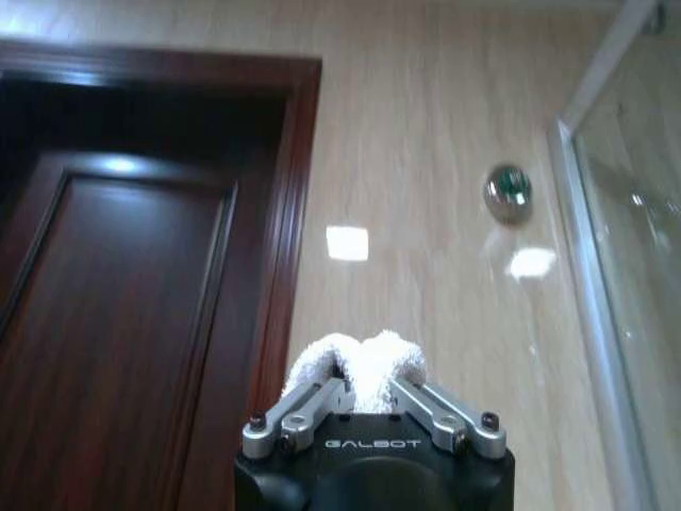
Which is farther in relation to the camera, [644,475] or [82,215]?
[82,215]

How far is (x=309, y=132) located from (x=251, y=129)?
0.617 ft

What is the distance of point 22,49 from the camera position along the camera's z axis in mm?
897

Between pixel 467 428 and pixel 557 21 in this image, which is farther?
pixel 557 21

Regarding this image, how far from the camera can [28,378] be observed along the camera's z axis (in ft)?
2.29

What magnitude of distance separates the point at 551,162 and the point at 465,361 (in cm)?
39.3

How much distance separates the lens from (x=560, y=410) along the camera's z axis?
1.864 feet

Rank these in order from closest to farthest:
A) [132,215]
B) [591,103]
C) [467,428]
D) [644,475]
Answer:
[467,428] → [644,475] → [591,103] → [132,215]

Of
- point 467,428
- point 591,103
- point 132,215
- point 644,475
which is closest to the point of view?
point 467,428

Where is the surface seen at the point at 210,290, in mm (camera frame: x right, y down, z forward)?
(-292, 49, 758)

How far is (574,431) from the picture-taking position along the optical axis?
1.825 feet

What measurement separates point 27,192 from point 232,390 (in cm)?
67.6

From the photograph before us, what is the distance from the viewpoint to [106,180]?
2.816 ft

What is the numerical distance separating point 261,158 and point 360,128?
0.866 ft

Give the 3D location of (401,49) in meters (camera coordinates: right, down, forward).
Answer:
(0.145, -0.393, 0.860)

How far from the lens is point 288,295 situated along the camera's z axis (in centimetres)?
62.3

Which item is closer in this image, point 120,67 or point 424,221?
point 424,221

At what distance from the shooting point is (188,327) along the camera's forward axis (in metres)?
0.73

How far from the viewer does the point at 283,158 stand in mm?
725

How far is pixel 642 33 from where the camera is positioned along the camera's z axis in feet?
1.80

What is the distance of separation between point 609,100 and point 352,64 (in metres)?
0.53

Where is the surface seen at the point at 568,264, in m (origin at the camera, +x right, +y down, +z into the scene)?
(0.428, 0.006, 0.652)

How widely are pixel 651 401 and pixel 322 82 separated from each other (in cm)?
77.1
